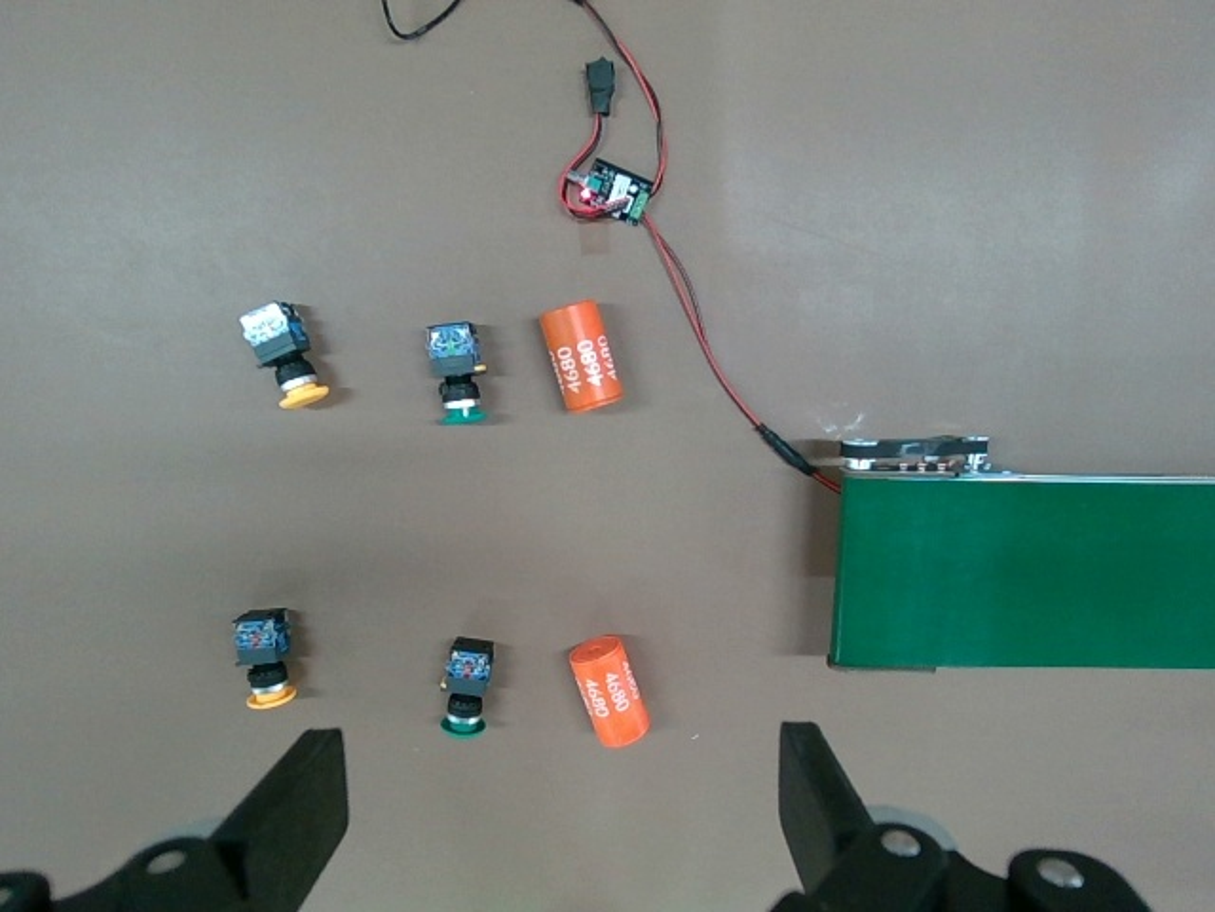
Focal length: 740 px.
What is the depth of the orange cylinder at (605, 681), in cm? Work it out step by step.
Physical size ≈ 8.9 cm
Edge pixels: (591, 641), (628, 743)
Size in pixels = √((628 − 591)² + (743 − 641)²) = 109 px
Distance = focal length × physical size / size in pixels = 740 × 8.9 / 109 = 60.4 cm
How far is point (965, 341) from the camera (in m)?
0.591
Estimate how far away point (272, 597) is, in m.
0.632
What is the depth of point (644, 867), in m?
0.679
